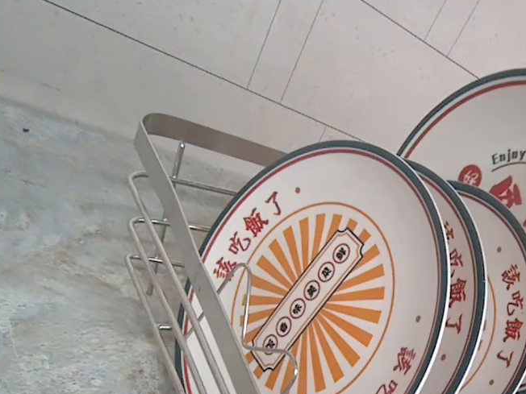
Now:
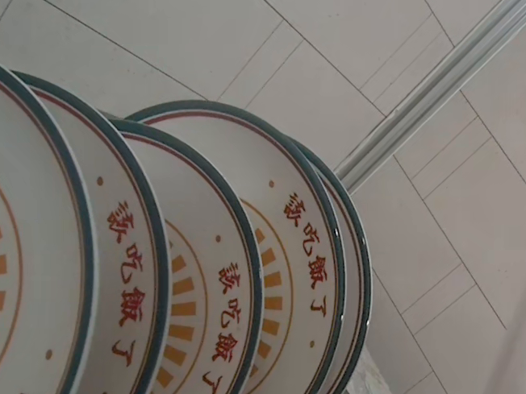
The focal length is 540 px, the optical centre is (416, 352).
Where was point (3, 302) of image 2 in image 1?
[384, 293]
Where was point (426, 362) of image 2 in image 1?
out of view
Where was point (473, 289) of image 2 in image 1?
out of view
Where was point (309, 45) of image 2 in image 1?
out of view
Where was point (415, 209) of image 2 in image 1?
out of view
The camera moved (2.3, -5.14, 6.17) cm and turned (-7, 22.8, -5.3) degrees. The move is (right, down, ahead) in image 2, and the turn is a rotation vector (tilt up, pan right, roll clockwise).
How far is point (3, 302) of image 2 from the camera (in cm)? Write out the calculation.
Match in image 1: (384, 293)
Lens distortion: small
Without the rotation = (384, 293) rotated by (7, -22.8, 5.3) degrees = (157, 200)
Shift in x = 157 - 3 = 154 px
Pixels from centre = 157 - 416 = -259 px
Depth = (focal length · move right - pixels from centre · move ahead) / shift = (540 · 2.3 - (-259) · 6.17) / 154 = (1242 - (-1598.03)) / 154 = 2840.03 / 154 = 18.4 cm
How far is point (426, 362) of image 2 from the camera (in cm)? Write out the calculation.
Match in image 1: out of view, so can't triangulate
Depth by eye ≈ 81.4 cm
